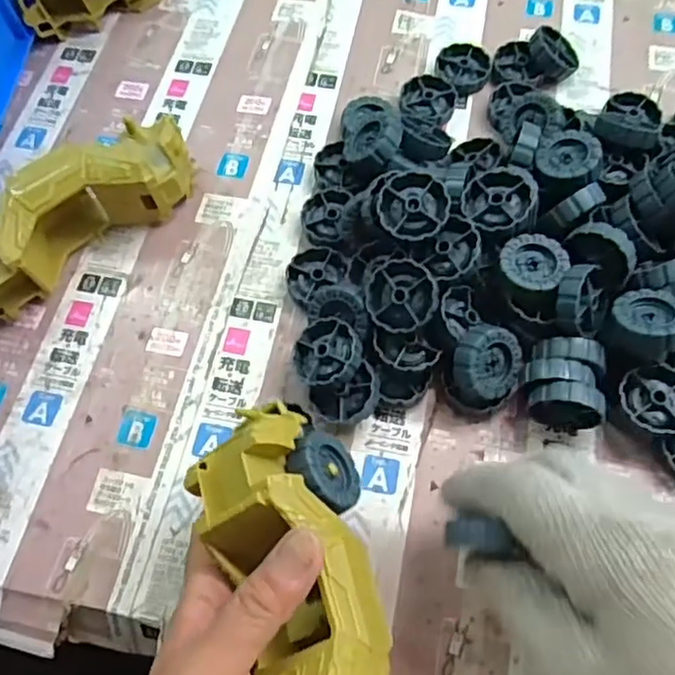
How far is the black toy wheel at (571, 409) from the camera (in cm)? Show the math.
Endpoints: (527, 406), (605, 406)
Actual size ≈ 4.3 cm
Size in the image = 605 - 527 = 78 px
Focal length ≈ 650 px
Distance from the camera = focal length * actual size / size in the image = 650 * 4.3 / 78 = 35.8 cm
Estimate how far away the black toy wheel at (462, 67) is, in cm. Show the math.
Endpoints: (434, 70), (491, 70)
Actual size ≈ 4.1 cm
Size in the image = 491 - 434 = 57 px
Distance from the camera = focal length * actual size / size in the image = 650 * 4.1 / 57 = 46.8 cm
